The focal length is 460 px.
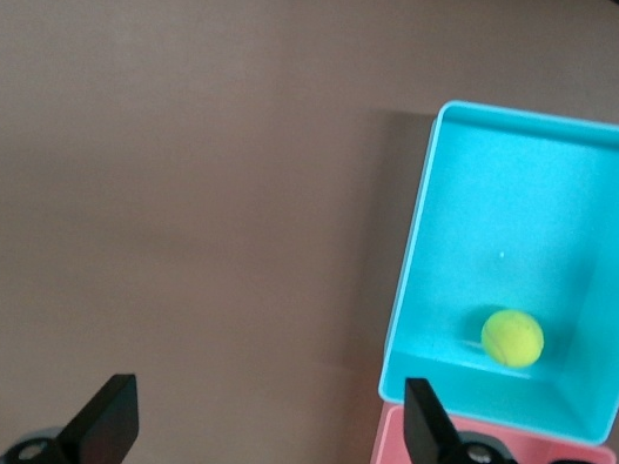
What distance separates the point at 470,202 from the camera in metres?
0.534

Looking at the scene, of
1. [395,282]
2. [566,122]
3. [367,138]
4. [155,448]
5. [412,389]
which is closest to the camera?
[412,389]

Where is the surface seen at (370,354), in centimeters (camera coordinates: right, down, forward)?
(7.9, 15.7, 59.1)

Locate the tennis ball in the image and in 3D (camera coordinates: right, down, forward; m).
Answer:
(511, 336), at (0.226, 0.117, 0.511)

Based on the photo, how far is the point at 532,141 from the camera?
20.03 inches

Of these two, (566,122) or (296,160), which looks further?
(296,160)

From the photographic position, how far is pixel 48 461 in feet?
0.342

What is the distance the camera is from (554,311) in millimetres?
552

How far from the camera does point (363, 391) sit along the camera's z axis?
1.980ft

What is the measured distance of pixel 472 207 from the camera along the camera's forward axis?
535mm

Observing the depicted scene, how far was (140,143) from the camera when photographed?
567mm

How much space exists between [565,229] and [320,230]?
0.941 ft

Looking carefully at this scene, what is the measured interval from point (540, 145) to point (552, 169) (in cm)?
3.2

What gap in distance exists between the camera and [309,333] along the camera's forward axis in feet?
1.950

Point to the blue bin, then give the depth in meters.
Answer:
(428,248), 0.553 meters

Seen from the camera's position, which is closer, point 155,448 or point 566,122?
point 566,122

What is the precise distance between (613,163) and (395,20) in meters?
0.291

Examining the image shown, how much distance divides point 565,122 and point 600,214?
16.9cm

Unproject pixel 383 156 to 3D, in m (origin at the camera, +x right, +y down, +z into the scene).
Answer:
(0.087, -0.089, 0.534)
